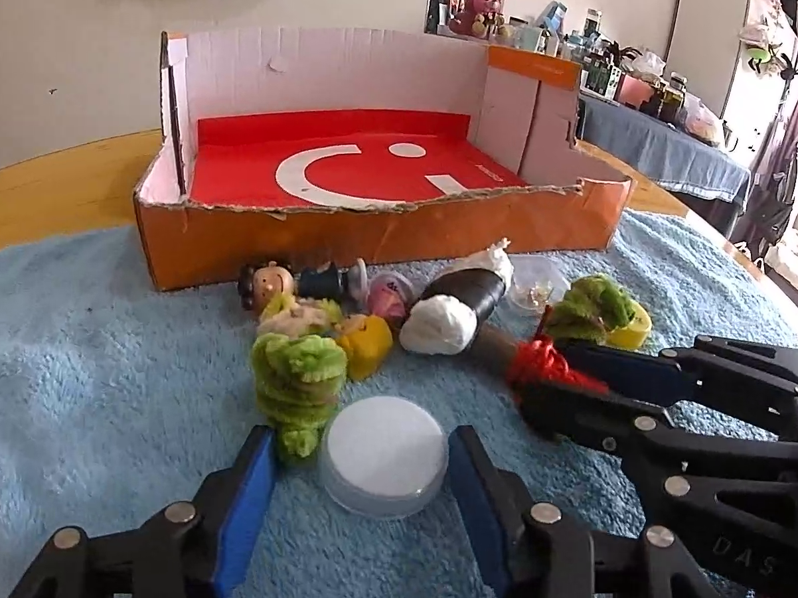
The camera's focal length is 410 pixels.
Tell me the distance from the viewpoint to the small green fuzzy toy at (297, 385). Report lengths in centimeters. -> It's 11.1 centimeters away.
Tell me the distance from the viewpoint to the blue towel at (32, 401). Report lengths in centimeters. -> It's 11.9 centimeters away.
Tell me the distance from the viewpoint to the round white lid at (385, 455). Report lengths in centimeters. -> It's 11.2 centimeters away.
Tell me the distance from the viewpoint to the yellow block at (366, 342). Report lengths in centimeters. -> It's 13.8 centimeters away.
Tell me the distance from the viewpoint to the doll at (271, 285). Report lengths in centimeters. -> It's 15.7 centimeters away.
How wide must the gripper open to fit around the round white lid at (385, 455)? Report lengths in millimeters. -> 37 millimeters or so.
